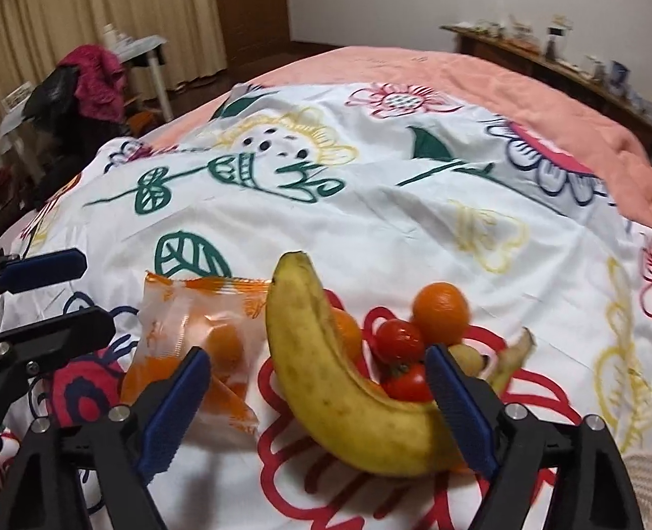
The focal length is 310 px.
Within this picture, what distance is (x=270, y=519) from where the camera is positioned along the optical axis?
0.113 metres

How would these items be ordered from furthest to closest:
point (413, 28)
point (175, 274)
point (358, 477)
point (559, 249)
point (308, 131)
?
1. point (413, 28)
2. point (308, 131)
3. point (559, 249)
4. point (175, 274)
5. point (358, 477)

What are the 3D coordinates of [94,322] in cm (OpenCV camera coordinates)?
(-8.7, 2.2, 9.1)

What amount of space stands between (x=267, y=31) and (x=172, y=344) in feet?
12.885

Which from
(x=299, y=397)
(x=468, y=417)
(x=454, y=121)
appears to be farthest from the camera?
(x=454, y=121)

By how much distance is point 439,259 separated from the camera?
0.709ft

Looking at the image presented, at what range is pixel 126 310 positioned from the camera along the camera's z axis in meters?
0.162

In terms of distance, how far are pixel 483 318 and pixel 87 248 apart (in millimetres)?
279

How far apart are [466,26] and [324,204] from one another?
2.749m

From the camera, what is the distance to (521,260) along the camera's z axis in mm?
201

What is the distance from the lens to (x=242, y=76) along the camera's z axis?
268.9cm

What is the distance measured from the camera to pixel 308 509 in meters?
0.119

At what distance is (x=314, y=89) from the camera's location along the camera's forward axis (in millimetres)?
552

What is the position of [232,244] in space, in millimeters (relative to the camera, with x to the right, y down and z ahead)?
(-60, -13, 194)

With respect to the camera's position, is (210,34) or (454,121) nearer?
(454,121)

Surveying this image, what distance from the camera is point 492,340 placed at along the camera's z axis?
0.175 m

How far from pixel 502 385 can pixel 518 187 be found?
0.914ft

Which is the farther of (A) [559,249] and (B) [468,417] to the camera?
(A) [559,249]

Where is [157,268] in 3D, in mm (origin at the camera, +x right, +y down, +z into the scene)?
(-107, 2, 177)

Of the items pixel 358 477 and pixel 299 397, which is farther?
pixel 358 477

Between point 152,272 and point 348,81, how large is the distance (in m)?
0.837

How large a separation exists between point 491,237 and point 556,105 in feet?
2.202

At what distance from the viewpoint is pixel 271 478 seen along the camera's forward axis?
0.128 m
